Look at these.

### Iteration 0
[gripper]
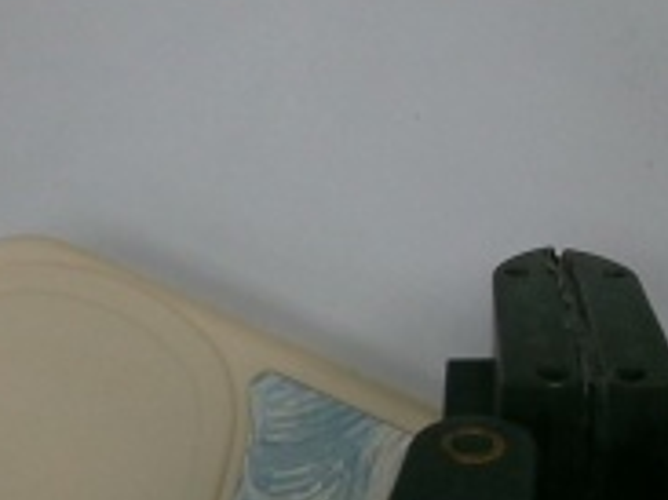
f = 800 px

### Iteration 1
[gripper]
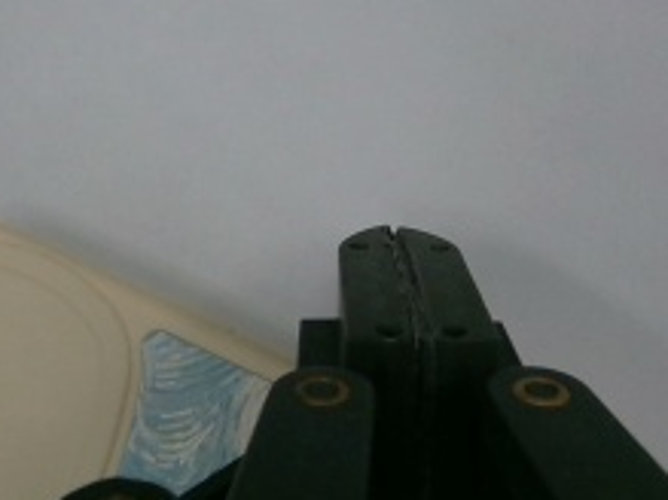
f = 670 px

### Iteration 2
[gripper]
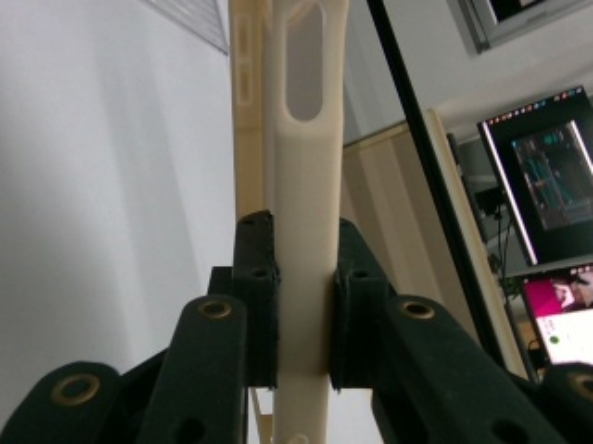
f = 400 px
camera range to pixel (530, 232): 163.8 cm
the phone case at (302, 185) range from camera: 7.4 cm
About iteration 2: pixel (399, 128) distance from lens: 145.4 cm
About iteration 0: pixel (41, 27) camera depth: 15.9 cm
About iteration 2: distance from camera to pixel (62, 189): 16.9 cm
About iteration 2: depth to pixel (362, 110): 149.1 cm
